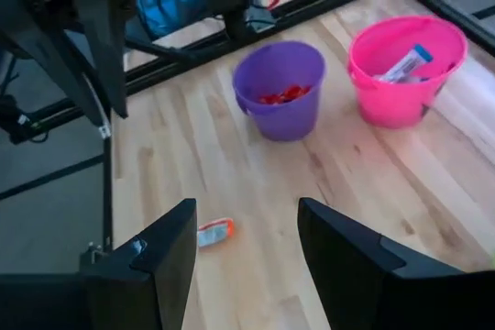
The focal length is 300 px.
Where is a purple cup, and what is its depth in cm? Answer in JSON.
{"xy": [281, 90], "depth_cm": 56.0}
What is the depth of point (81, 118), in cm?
232.3
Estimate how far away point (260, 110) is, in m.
0.444
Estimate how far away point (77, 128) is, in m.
2.175
